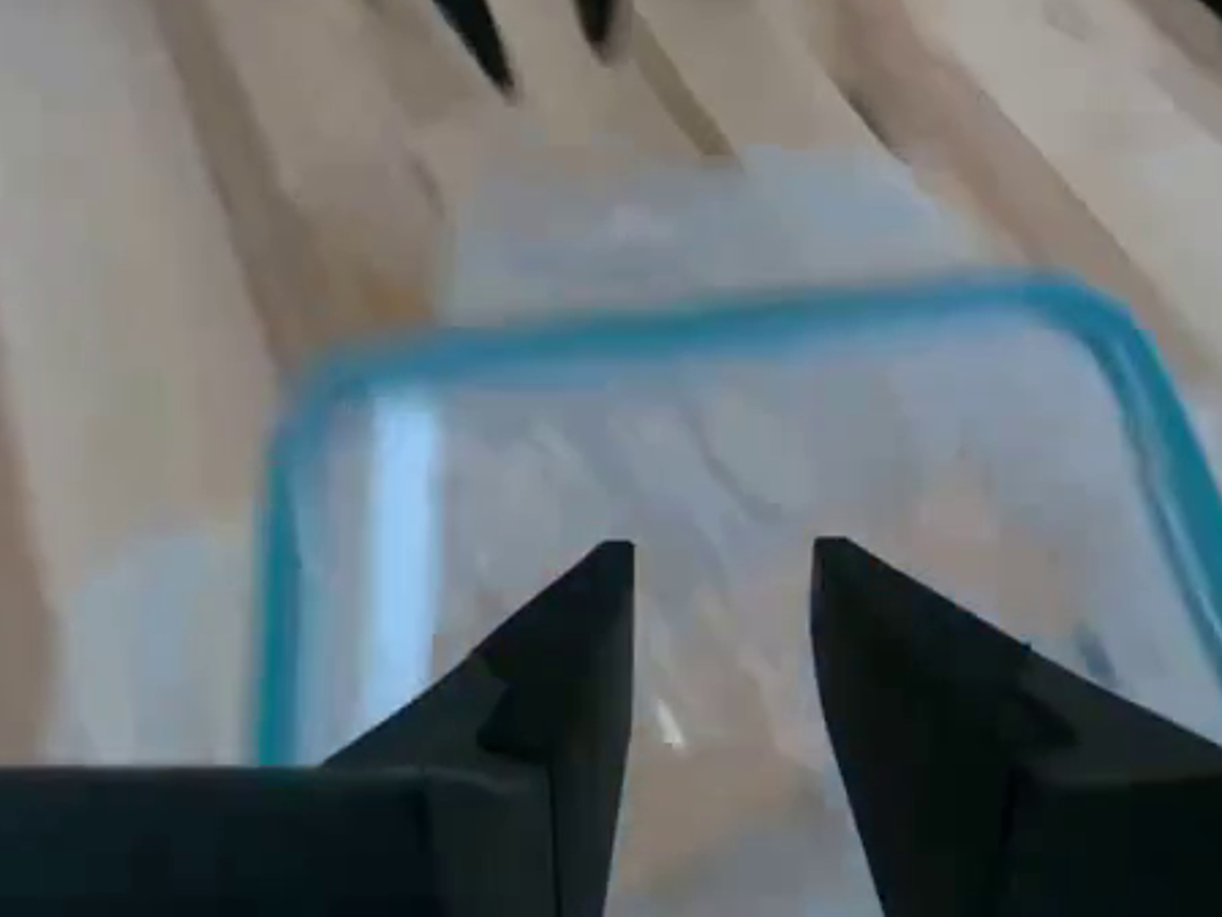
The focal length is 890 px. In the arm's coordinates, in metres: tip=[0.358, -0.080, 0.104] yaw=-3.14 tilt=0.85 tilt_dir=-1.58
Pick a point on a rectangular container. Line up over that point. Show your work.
Rectangular container: pixel (730, 455)
Going straight down, the gripper lands at: (688, 730)
Gap right in the picture ~ 0.012 m
Gap up in the picture ~ 0.069 m
Picture right, in the arm's axes = (cos(yaw), sin(yaw)) = (cos(-3.14), sin(-3.14)) = (-1.000, -0.002)
Picture up, in the arm's axes = (-sin(yaw), cos(yaw)) = (0.002, -1.000)
Move = gap right * picture right + gap up * picture up = 0.012 * (-1.000, -0.002) + 0.069 * (0.002, -1.000) = (-0.012, -0.069) m
Goal = tip + move = (0.358, -0.080) + (-0.012, -0.069) = (0.346, -0.149) m
Distance to move = sqrt((-0.012)**2 + (-0.069)**2) = 0.070 m
Lined up already (within 0.02 m)? 0.070 >= 0.02, so no
